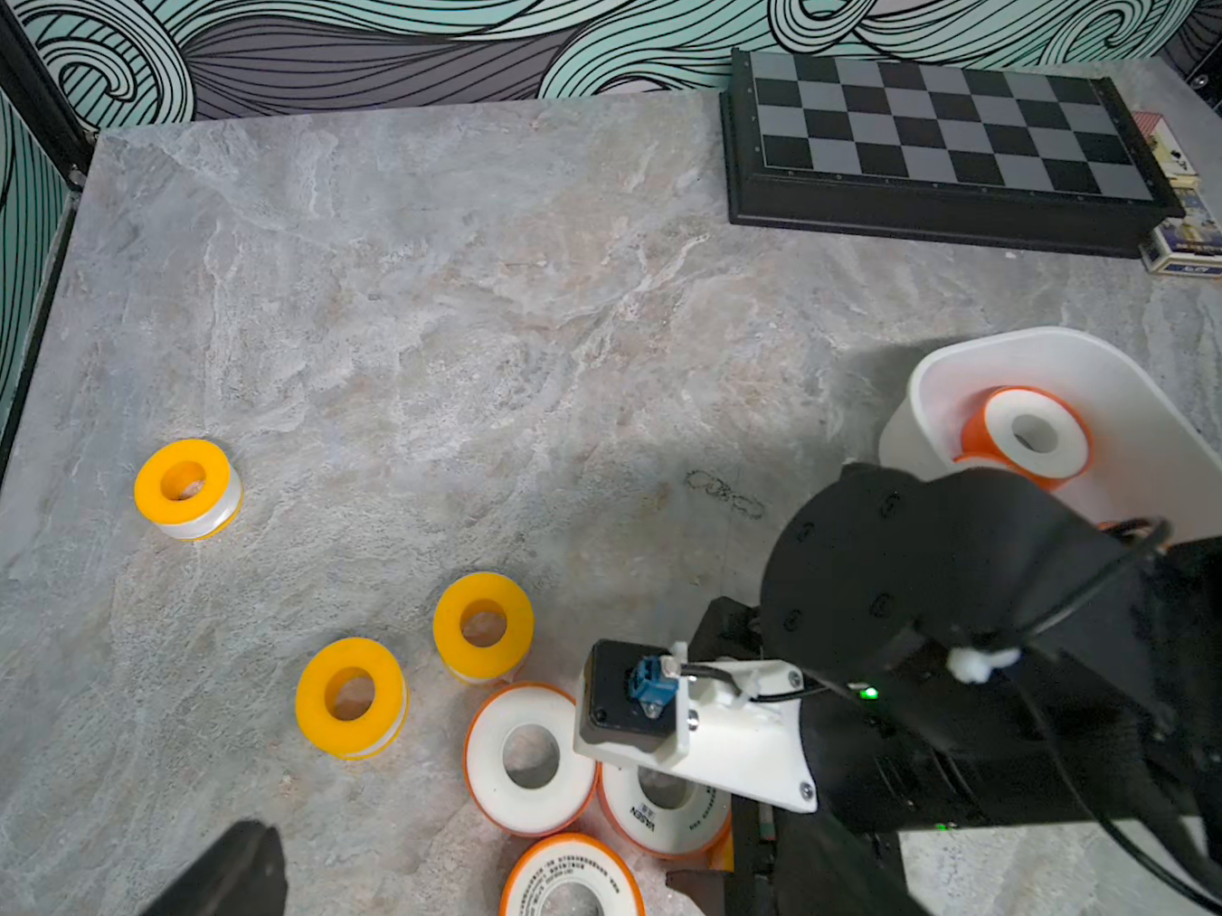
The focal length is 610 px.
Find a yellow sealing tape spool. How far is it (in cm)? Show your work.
Pixel: (346, 660)
Opposite edges: (302, 672), (403, 722)
Size in the image = sqrt((403 - 302)^2 + (722 - 672)^2) = 113 px
True size: about 6.4 cm
Depth = focal length * true size / size in the image = 610 * 6.4 / 113 = 34.5 cm
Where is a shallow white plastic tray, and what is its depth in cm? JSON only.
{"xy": [1154, 472], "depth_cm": 40.0}
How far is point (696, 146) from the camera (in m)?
0.591
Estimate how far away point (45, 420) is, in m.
0.444
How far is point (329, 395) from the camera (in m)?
0.456
